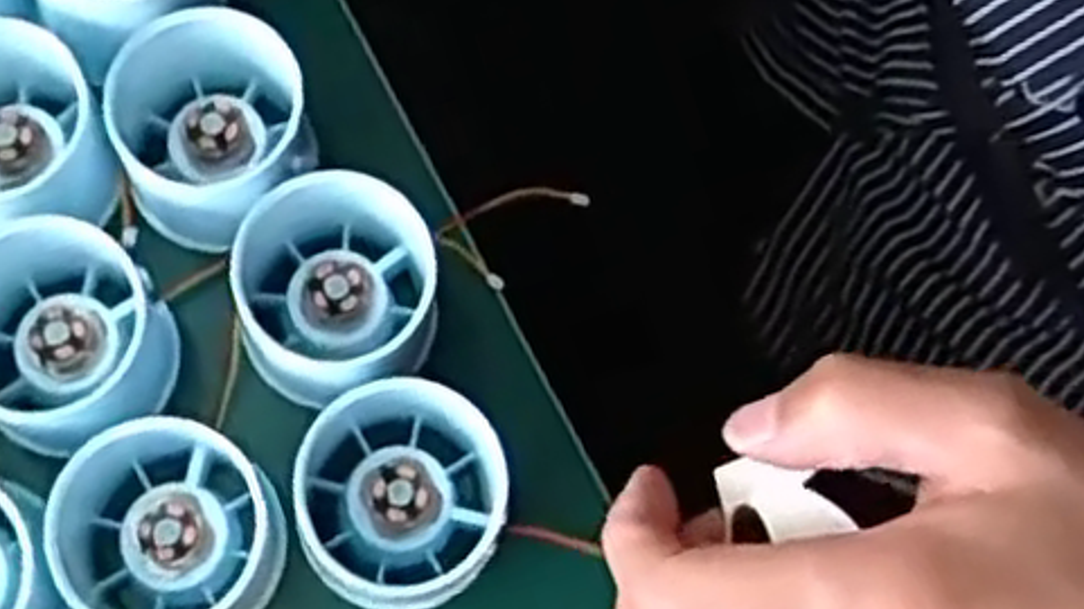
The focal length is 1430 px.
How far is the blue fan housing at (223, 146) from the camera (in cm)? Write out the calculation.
Edge pixels: (209, 7), (209, 256)
Actual size: about 6.8 cm
Size in the image = 256 - 7 = 249 px
Distance = focal length * actual size / size in the image = 1430 * 6.8 / 249 = 39.1 cm
